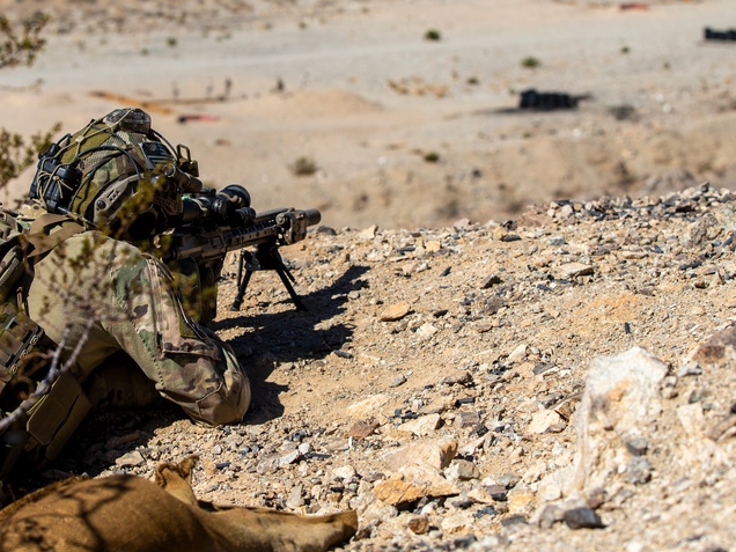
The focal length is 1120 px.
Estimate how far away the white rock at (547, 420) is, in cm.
485.2
